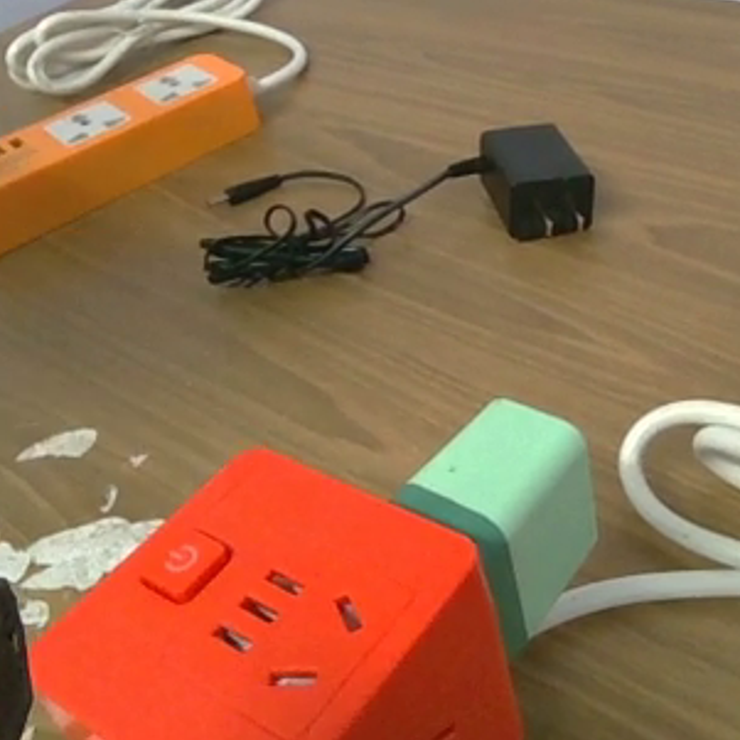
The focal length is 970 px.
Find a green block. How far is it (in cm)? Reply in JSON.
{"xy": [512, 478], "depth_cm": 19.4}
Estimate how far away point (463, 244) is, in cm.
39.7
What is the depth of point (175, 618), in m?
0.160
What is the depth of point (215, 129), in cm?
48.8
